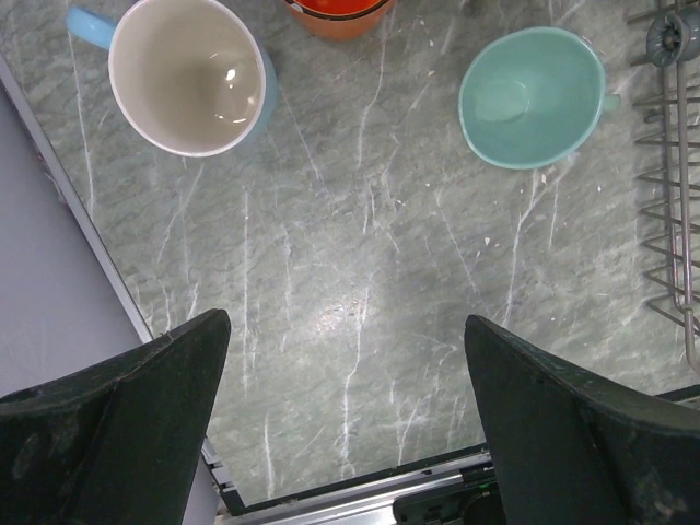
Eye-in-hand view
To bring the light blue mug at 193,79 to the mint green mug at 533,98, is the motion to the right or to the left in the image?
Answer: right
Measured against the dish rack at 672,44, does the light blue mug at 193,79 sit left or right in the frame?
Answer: left
